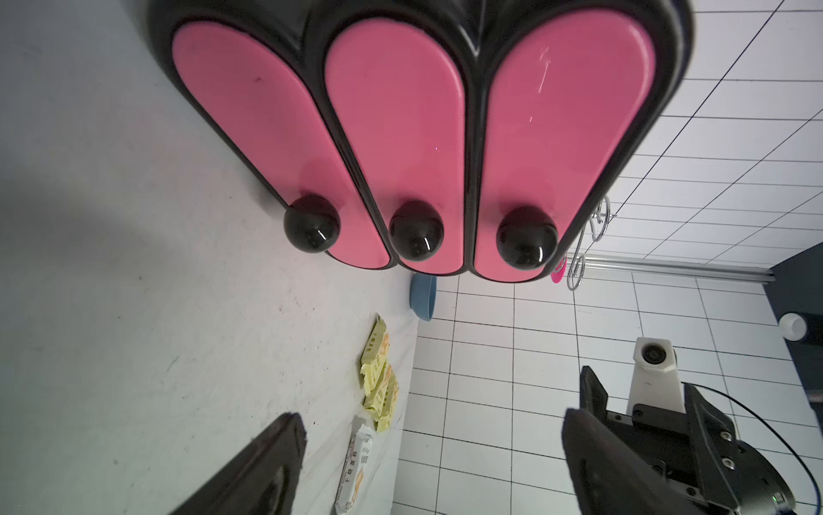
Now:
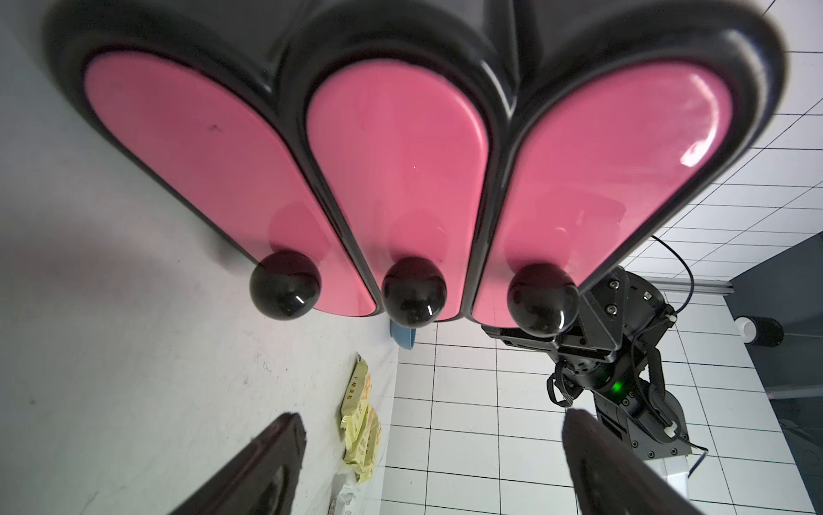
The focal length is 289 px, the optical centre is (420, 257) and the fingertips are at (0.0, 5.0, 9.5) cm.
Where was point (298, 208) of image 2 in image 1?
[322, 157]
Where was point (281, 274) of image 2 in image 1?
[308, 213]
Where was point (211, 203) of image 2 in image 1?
[254, 147]
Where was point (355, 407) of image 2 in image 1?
[374, 358]
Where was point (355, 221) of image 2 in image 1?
[368, 167]
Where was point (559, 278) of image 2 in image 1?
[541, 219]
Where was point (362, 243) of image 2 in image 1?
[374, 189]
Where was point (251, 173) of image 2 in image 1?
[282, 117]
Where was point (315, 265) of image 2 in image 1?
[336, 210]
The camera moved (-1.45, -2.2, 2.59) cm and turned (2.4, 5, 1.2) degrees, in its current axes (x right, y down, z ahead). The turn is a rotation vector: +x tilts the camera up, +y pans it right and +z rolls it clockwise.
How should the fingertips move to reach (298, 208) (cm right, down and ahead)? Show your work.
Match in image 1: (322, 157)
Lens distortion: small, but non-square pixels can throw off triangulation
Depth ~ 9.5 cm
Right of the camera = (x - centre x) * depth / focal length = (298 - 420) * 9.5 / 289 = -4.0 cm
Down from the camera = (y - centre y) * depth / focal length = (208 - 257) * 9.5 / 289 = -1.6 cm
From the fingertips = (right, down, depth) - fingertips = (-4.0, -1.6, 9.5) - (0.0, 5.0, 9.5) = (-4.0, -6.6, 0.0) cm
Is that point where the fingertips would close? no
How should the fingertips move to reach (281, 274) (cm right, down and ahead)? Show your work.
Match in image 1: (308, 213)
Lens distortion: small, but non-square pixels can throw off triangulation
Depth ~ 11.6 cm
Right of the camera = (x - centre x) * depth / focal length = (281 - 420) * 11.6 / 289 = -5.6 cm
Down from the camera = (y - centre y) * depth / focal length = (274 - 257) * 11.6 / 289 = 0.7 cm
From the fingertips = (right, down, depth) - fingertips = (-5.6, 0.7, 11.6) - (0.0, 5.0, 9.5) = (-5.6, -4.3, 2.1) cm
Is that point where the fingertips would close? no
